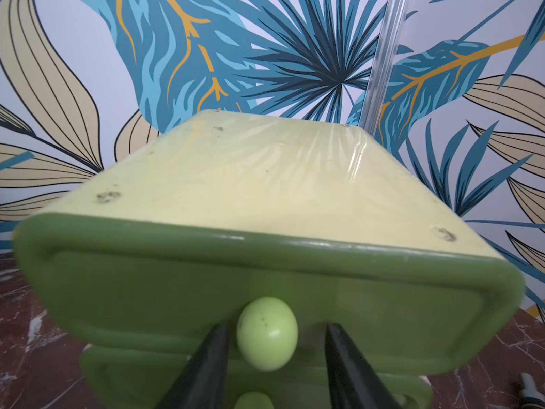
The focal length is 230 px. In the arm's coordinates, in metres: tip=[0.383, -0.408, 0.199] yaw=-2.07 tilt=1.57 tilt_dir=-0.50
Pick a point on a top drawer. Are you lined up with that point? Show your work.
Top drawer: pixel (267, 279)
Going straight down, the gripper lands at: (275, 333)
Gap right in the image: about -0.006 m
Gap up in the image: about 0.002 m
Image right, in the arm's axes = (cos(yaw), sin(yaw)) = (cos(-2.07), sin(-2.07)) = (-0.479, -0.878)
Image up, in the arm's axes = (-sin(yaw), cos(yaw)) = (0.878, -0.479)
Move = gap right * image right + gap up * image up = -0.006 * (-0.479, -0.878) + 0.002 * (0.878, -0.479) = (0.005, 0.004) m
New position = tip + move = (0.383, -0.408) + (0.005, 0.004) = (0.388, -0.404) m
Distance to move = sqrt(0.005^2 + 0.004^2) = 0.006 m
Lined up (within 0.02 m)? 0.006 < 0.02, so yes
